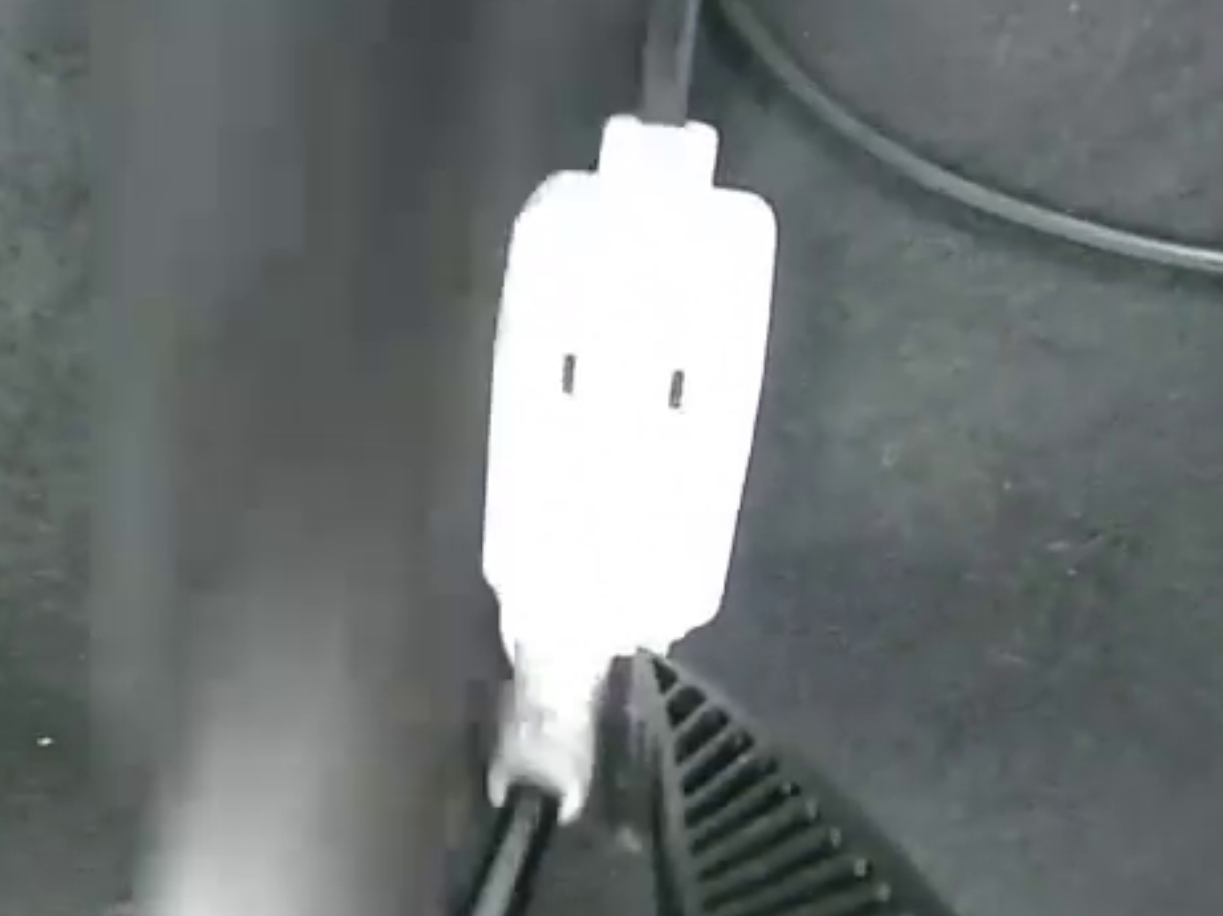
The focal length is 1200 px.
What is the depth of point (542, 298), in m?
0.13
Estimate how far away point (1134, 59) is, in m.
0.13
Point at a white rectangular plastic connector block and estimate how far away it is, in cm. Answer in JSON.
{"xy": [643, 266], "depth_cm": 12.7}
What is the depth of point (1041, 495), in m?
0.16
